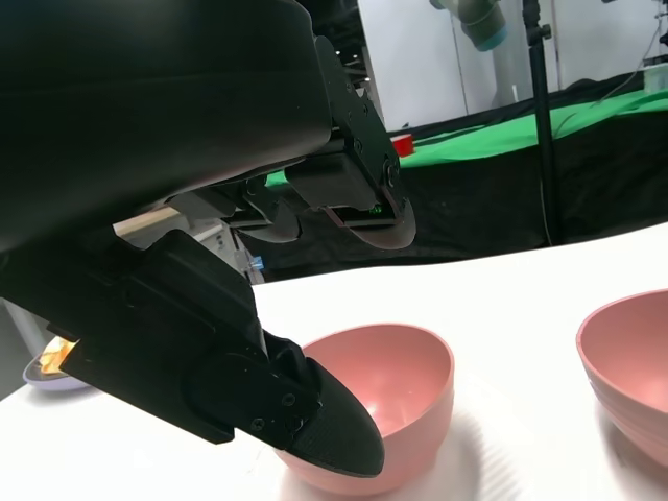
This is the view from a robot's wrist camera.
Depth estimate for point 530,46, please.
71.4 centimeters
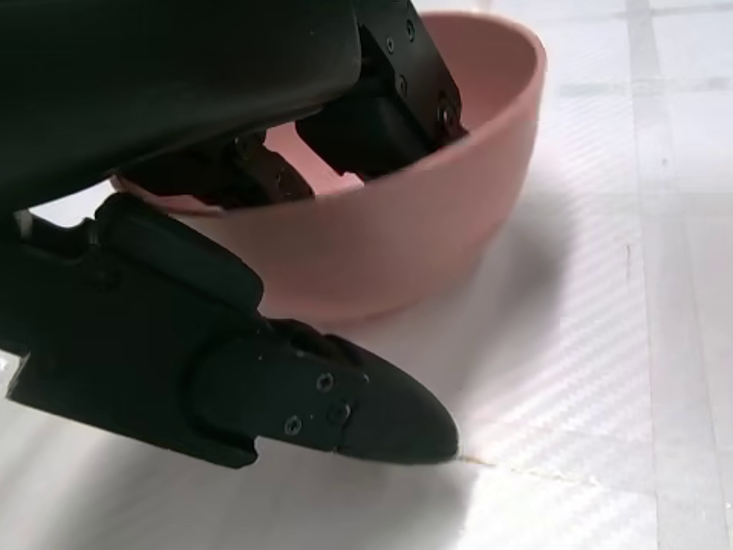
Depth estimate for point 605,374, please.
14.9 centimeters
